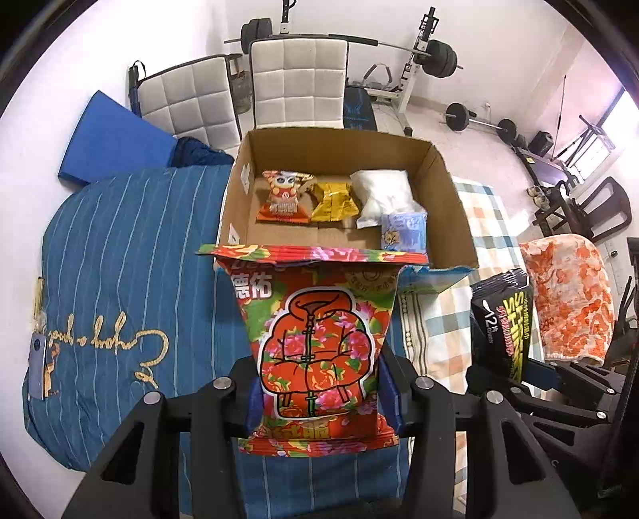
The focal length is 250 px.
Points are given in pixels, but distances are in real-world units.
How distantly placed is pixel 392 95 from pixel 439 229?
1.951 metres

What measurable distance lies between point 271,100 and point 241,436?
43.77 inches

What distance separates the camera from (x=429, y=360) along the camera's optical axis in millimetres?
338

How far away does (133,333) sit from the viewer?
310 millimetres

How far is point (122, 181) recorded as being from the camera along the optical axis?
0.396 metres

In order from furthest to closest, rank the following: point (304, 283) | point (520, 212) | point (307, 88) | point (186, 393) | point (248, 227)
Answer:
1. point (520, 212)
2. point (307, 88)
3. point (248, 227)
4. point (186, 393)
5. point (304, 283)

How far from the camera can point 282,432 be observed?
0.094m

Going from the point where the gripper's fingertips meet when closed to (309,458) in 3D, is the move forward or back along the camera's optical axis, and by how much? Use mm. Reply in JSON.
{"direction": "forward", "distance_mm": 143}

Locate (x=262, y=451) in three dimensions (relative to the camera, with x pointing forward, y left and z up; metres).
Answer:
(0.090, 0.028, -0.084)

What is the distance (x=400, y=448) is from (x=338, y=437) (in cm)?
29.0

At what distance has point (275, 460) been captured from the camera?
26.8 centimetres

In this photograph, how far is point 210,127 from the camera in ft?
2.522

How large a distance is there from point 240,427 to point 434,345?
14.04 inches

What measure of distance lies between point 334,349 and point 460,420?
0.187ft

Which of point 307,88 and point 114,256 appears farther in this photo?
point 307,88

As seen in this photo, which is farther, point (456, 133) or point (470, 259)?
point (456, 133)

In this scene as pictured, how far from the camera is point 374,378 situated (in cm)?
9.7

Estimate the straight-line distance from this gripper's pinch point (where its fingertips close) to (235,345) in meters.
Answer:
0.243

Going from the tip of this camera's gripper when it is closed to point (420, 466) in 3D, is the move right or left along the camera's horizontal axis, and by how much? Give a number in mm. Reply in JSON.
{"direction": "right", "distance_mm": 26}

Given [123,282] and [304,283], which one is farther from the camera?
[123,282]

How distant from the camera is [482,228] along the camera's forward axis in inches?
17.28

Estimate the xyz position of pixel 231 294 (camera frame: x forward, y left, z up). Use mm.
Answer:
(354, 135, -35)

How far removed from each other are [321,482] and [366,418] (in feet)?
0.951

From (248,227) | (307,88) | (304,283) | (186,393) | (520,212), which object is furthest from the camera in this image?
(520,212)

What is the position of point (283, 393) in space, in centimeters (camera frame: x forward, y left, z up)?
(9.2, 1.5, -5.0)

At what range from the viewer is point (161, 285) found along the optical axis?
0.344 metres

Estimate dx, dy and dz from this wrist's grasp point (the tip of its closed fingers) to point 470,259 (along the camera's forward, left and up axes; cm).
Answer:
(16.8, -20.9, 5.1)
